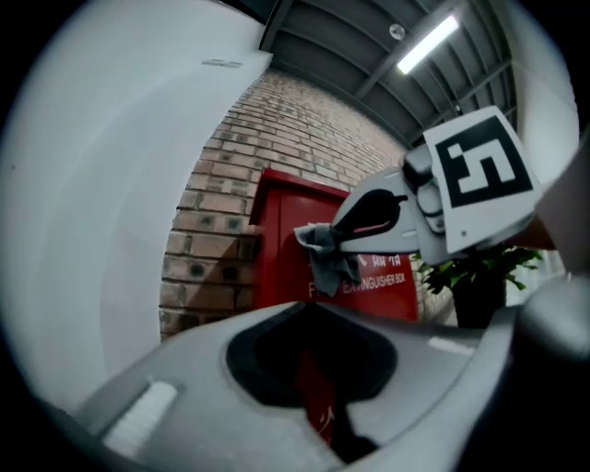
Check whether the spot at pixel [374, 120] lies at a greater depth than the spot at pixel [238, 123].
yes
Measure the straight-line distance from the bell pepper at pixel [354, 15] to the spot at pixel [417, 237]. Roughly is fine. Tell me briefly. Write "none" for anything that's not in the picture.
none
Give the pixel coordinates of the cloth. Write "none" for anything that's not in the picture.
[327, 258]
